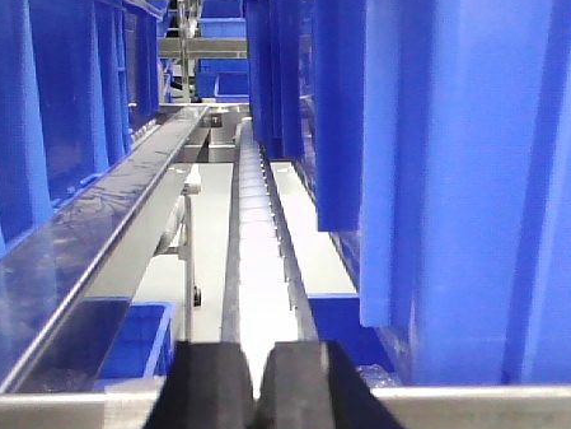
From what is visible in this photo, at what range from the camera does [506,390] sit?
0.583 ft

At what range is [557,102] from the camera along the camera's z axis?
163 mm

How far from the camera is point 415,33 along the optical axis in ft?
0.57

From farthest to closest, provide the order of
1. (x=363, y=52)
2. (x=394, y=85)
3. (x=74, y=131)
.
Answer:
(x=74, y=131) → (x=363, y=52) → (x=394, y=85)

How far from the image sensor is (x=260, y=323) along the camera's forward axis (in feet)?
0.81

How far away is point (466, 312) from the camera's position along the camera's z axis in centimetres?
18.5

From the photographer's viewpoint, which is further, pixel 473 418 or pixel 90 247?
pixel 90 247

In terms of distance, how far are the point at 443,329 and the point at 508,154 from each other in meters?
0.05

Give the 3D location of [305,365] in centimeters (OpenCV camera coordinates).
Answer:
(0.3, 2.3, 9.8)

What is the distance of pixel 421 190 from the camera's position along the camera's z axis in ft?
0.58

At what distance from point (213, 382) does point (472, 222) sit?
4.07 inches

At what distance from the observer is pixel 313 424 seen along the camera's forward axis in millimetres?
86

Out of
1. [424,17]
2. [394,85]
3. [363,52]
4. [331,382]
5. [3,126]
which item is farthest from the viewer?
[3,126]

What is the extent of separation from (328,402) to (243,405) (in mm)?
12

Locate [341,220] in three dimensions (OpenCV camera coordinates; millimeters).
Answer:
(25, 3, 289)

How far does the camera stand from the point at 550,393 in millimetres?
178

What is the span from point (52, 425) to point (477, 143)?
137 mm

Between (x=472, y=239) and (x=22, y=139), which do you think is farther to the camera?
(x=22, y=139)

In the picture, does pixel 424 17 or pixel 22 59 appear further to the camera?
pixel 22 59

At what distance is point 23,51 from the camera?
0.30 m

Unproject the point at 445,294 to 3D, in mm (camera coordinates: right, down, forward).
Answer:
(46, 23, 182)

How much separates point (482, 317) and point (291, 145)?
385 millimetres
